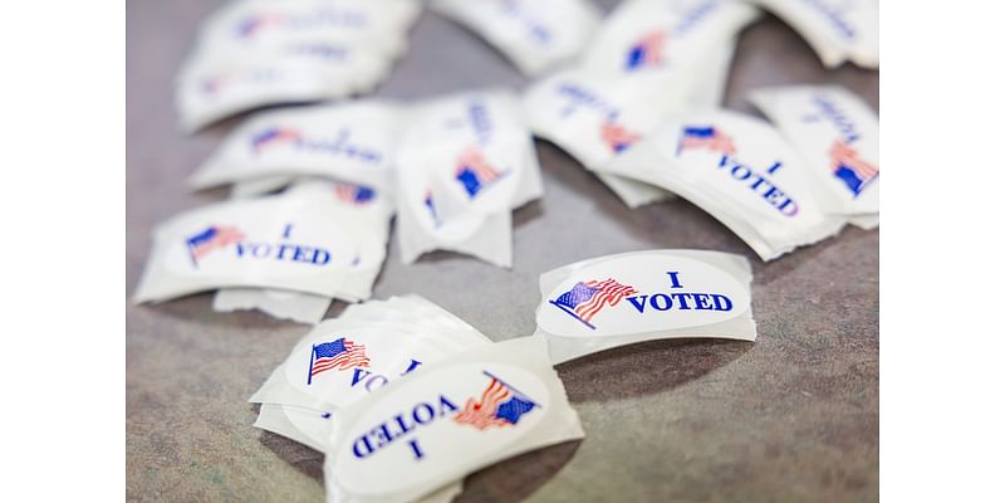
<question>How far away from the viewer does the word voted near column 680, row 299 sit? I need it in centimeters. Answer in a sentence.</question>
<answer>It's roughly 33cm from the lens.</answer>
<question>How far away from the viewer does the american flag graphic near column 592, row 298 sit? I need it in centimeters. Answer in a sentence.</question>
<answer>It's roughly 33cm from the lens.</answer>
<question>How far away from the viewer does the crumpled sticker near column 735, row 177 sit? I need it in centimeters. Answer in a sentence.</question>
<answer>It's roughly 36cm from the lens.</answer>
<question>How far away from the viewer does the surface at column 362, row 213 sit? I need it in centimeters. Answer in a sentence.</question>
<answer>It's roughly 38cm from the lens.</answer>
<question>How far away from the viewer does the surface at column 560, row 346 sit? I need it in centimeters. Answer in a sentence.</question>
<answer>It's roughly 33cm from the lens.</answer>
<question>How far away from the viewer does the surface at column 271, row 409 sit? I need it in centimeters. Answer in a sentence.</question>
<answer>It's roughly 33cm from the lens.</answer>
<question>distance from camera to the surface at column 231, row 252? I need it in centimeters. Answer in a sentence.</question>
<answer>That's 37cm.</answer>
